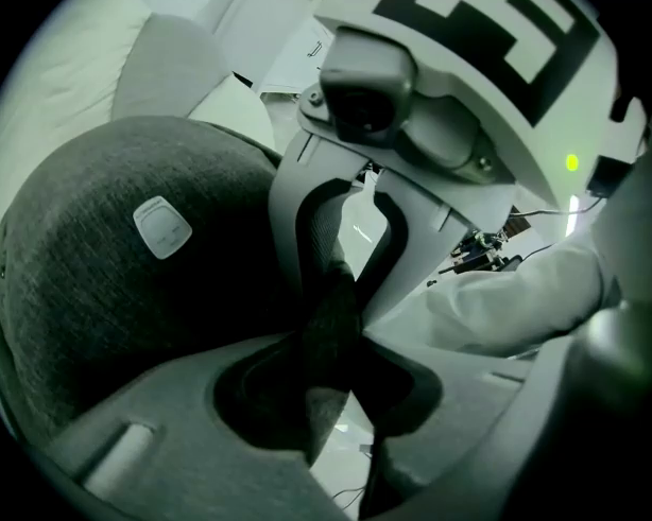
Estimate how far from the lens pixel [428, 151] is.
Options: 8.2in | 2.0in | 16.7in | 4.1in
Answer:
2.0in
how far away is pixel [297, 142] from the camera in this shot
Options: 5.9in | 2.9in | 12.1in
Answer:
2.9in
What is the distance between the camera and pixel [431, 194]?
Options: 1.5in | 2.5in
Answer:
2.5in
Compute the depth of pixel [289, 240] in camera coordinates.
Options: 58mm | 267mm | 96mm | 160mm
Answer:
96mm
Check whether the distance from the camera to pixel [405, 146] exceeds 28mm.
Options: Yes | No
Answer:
Yes
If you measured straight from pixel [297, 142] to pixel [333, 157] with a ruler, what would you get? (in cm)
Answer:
2.3cm
